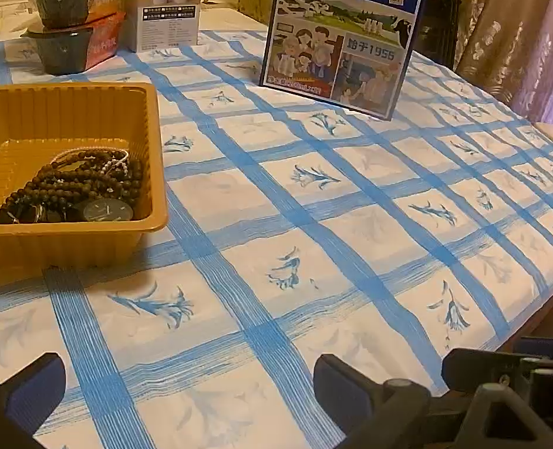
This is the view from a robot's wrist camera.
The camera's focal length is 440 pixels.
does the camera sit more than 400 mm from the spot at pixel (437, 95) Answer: Yes
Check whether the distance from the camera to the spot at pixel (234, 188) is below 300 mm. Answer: No
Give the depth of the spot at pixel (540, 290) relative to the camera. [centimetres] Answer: That's 44.8 cm.
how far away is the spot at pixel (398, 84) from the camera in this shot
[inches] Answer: Roughly 26.5 in.
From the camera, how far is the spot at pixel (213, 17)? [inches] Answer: Somewhere near 42.2 in.
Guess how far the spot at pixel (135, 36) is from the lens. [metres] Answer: 0.740 m or so.
